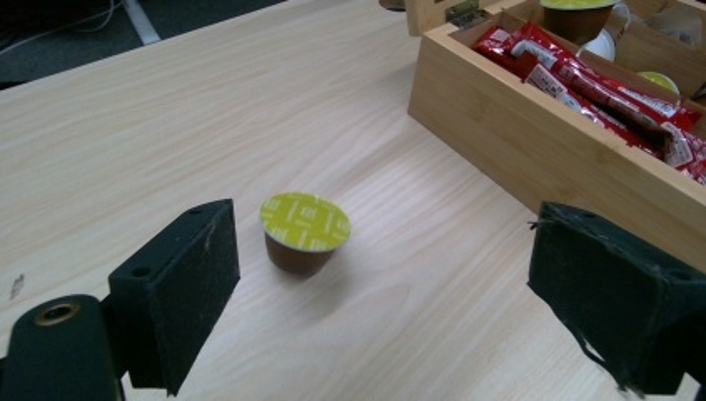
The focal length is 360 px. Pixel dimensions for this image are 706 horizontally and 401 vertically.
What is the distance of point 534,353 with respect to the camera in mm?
202

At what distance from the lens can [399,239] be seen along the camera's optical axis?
0.801 ft

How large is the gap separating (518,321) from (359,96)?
22.8cm

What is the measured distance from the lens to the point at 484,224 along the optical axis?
25.3 cm

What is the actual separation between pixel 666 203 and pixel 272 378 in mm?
225

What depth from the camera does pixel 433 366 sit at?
0.196 metres

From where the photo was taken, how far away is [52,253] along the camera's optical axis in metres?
0.231

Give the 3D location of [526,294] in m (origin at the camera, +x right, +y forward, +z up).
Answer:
(0.107, 0.222, -0.058)

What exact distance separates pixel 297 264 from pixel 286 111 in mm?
162

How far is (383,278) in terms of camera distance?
227 mm

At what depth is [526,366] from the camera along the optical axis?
19.7 centimetres

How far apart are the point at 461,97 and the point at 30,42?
6.727 feet

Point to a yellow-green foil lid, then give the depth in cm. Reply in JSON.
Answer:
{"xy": [304, 233], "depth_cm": 20.4}

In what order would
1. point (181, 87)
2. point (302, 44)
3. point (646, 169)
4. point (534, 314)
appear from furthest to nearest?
1. point (302, 44)
2. point (181, 87)
3. point (534, 314)
4. point (646, 169)

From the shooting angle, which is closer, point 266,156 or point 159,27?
point 266,156

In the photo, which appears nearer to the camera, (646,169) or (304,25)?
(646,169)

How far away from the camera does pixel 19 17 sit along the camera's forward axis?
1.663m

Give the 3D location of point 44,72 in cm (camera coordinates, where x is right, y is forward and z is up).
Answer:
(-123.3, 143.3, 51.0)
